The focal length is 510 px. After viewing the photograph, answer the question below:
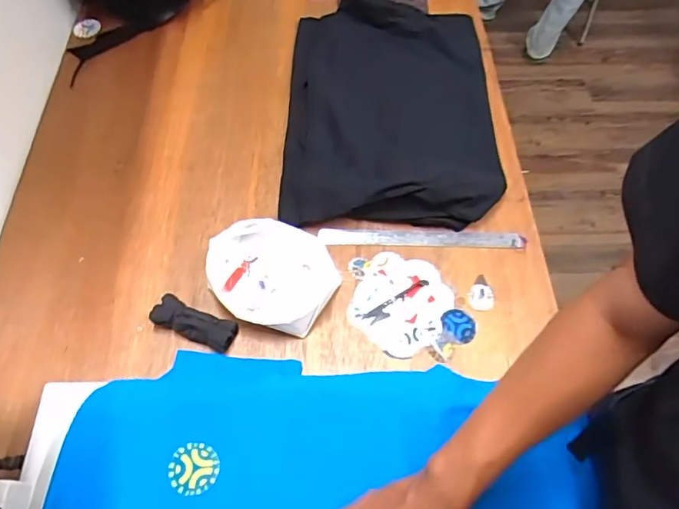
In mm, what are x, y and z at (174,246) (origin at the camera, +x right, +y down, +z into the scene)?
(-274, -13, 832)

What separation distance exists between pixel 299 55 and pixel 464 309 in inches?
25.21

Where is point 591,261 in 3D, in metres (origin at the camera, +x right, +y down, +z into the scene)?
(0.864, 0.025, 1.753)

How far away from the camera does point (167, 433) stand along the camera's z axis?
0.594m

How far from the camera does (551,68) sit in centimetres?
221.1

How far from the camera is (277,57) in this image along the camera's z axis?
1065 millimetres

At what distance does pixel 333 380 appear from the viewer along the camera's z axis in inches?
25.66

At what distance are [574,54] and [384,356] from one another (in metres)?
2.109

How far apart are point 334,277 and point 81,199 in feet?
1.566

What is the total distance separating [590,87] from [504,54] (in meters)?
0.386

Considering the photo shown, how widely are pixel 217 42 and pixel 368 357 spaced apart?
74.1 cm

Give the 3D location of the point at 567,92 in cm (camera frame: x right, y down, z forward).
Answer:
(95.7, -68.1, 214.8)

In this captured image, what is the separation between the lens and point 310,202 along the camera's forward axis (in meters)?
0.866

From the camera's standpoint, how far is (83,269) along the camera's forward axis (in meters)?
0.829

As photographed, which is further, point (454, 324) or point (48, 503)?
point (454, 324)

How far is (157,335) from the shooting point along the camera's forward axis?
2.476 feet

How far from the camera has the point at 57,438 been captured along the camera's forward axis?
1.998 ft

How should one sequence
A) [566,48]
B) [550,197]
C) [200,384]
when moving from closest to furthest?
[200,384], [550,197], [566,48]

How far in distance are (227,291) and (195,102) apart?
0.427 metres

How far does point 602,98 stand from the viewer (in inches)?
84.84

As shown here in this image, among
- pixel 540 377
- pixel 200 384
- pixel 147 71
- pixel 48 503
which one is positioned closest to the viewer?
pixel 540 377

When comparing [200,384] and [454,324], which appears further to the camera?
[454,324]

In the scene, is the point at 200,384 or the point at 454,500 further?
the point at 200,384
